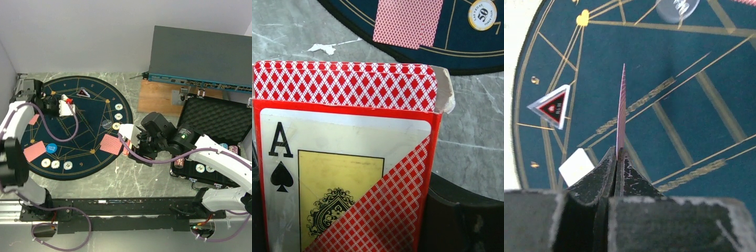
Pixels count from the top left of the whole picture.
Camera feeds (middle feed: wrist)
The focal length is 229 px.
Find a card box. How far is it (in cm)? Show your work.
Pixel: (346, 157)
Edge pixels: (258, 155), (433, 158)
Apparent span = sqrt((433 - 258)^2 + (158 - 155)^2) = 175 px
Actual span ≈ 6.3 cm
Distance = focal length * actual span / apparent span = 229 * 6.3 / 175 = 8.2 cm
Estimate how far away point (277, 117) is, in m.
0.080
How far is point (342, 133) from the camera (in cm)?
7.8
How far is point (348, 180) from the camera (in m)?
0.083
